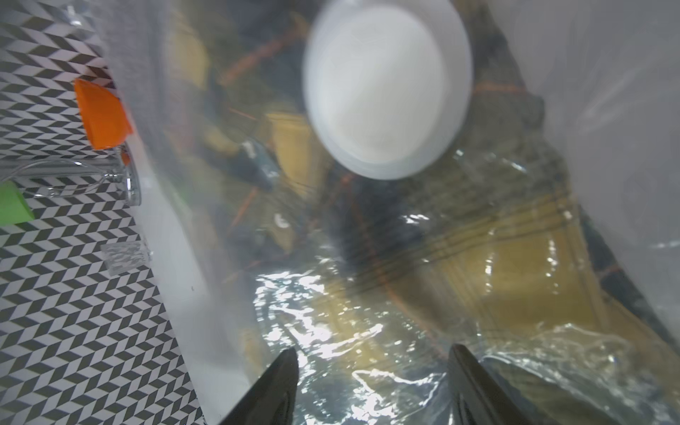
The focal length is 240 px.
Q: Tell me how far into the scene the surface at (130, 147) sits, measured from the camera. Roughly is fine.
A: Depth: 49 centimeters.
Q: I want to know how far the surface at (477, 369) is from the surface at (474, 233). Roughly is fine.
A: 5 centimeters
Q: I need to know which is nearer the camera, the surface at (167, 242) or the surface at (477, 369).
A: The closer one is the surface at (477, 369).
Q: Which is the more distant of the surface at (193, 294) and the surface at (612, 70)?
A: The surface at (193, 294).
Q: Report the depth value at the surface at (93, 41). Roughly is fine.
A: Close to 37 centimeters.
